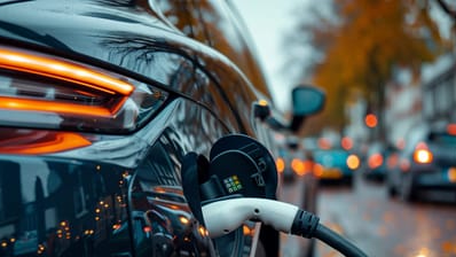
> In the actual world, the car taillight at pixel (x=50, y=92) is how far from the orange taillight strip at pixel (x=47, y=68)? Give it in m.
approx 0.05 meters
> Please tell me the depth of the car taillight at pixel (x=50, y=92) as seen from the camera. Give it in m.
The depth is 2.07 meters.
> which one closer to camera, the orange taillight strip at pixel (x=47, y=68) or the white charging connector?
The orange taillight strip is the nearer one.
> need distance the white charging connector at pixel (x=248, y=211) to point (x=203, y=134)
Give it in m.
Close to 0.19 meters.
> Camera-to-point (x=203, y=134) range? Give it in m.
I'd say 2.39 meters.
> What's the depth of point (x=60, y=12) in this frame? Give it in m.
Roughly 2.10 meters from the viewpoint.
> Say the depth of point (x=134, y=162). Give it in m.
It's 2.11 meters away.
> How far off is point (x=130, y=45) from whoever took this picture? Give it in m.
That's 2.17 meters.
